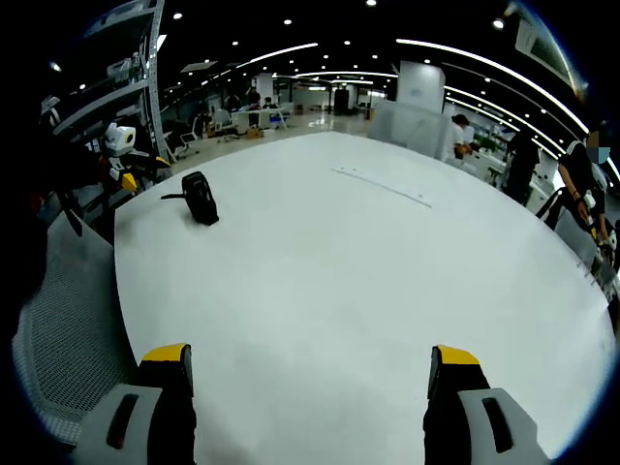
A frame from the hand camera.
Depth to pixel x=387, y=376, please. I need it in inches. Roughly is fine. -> Approx. 6 inches.
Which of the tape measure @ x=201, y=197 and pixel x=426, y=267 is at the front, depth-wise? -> Pixel x=426, y=267.
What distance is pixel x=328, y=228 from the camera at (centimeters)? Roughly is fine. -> Approx. 33 centimeters.
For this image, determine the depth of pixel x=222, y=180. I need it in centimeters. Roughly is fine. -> Approx. 47 centimeters.
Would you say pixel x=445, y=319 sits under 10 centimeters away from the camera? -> No.
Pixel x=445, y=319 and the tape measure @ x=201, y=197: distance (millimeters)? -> Approx. 428 millimeters.
